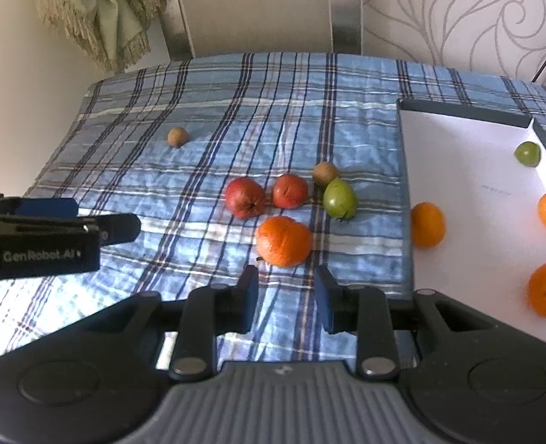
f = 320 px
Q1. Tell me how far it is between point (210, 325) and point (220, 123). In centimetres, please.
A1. 34.5 cm

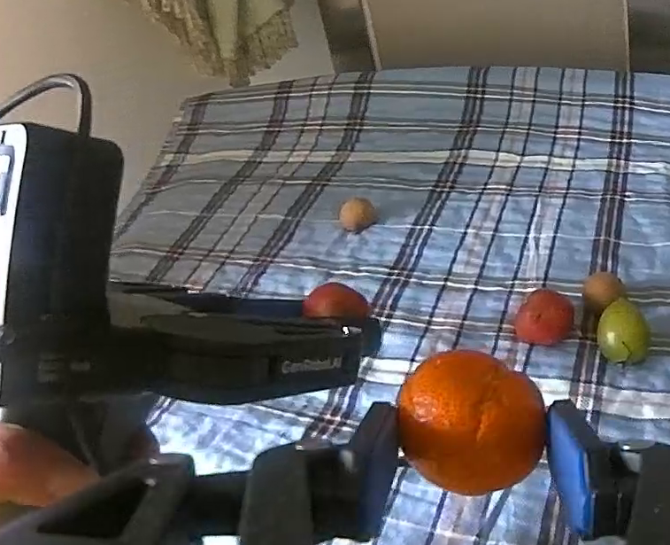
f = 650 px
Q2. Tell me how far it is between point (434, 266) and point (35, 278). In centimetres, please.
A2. 28.8 cm

